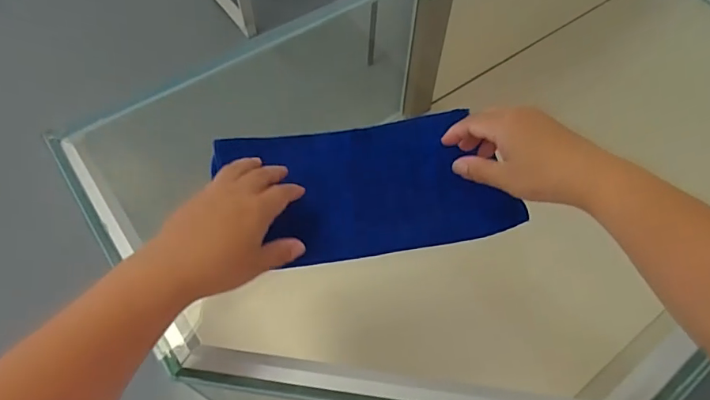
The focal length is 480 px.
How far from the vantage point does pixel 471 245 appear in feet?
2.24

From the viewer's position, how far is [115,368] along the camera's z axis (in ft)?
0.94

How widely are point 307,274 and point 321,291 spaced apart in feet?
0.11

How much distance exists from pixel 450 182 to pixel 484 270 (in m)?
0.26

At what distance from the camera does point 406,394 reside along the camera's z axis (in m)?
0.40

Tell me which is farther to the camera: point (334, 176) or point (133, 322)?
point (334, 176)

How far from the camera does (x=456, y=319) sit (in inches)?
27.24

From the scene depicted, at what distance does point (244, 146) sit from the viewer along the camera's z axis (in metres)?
0.47

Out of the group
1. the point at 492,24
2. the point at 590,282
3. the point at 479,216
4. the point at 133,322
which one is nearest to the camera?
the point at 133,322

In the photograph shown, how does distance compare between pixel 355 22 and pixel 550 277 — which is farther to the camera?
pixel 355 22

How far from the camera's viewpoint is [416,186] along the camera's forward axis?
461mm

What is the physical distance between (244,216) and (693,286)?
0.30 metres

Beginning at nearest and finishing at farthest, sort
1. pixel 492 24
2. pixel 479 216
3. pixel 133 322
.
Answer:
pixel 133 322 < pixel 479 216 < pixel 492 24

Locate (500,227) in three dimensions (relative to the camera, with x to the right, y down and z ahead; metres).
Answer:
(0.131, 0.025, 0.434)

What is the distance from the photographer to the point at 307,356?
0.72 metres

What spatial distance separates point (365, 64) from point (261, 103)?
0.44 meters

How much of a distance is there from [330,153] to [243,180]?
0.401 ft

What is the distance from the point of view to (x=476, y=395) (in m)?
0.40

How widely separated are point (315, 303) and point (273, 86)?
131.9 centimetres

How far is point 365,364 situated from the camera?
73.1 cm

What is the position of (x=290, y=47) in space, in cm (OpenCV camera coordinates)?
(-24.2, -57.5, 180.4)

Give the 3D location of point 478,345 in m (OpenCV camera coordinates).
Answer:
(0.173, 0.204, 0.670)

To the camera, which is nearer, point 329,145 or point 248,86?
point 329,145
